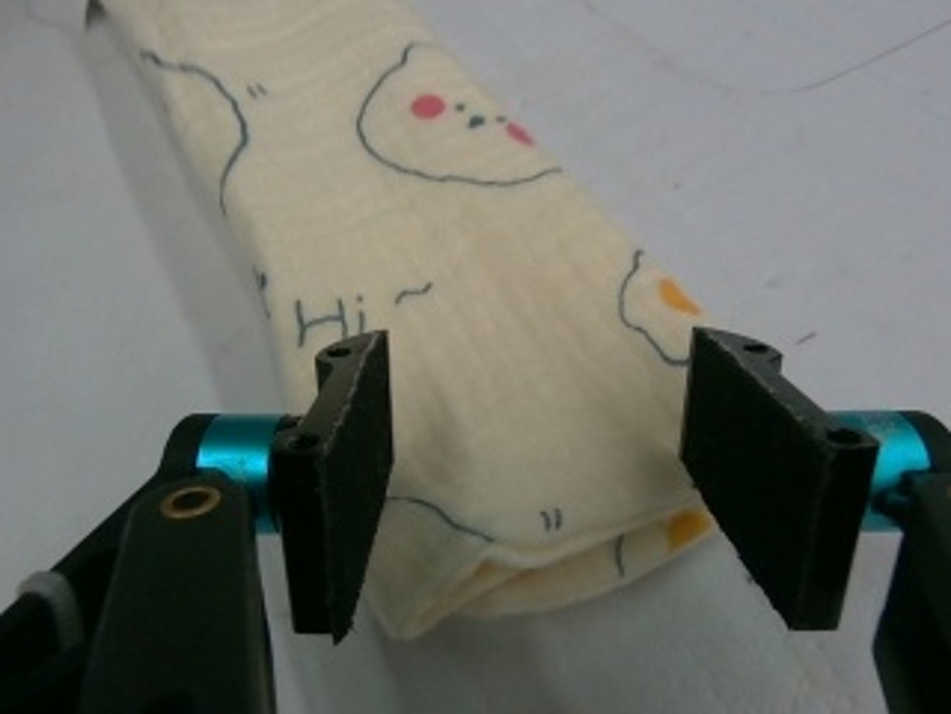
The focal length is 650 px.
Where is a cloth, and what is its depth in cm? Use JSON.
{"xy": [414, 221], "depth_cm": 15.0}
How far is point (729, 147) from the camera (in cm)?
16.0
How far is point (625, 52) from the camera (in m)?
0.185
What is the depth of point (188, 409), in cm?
13.4
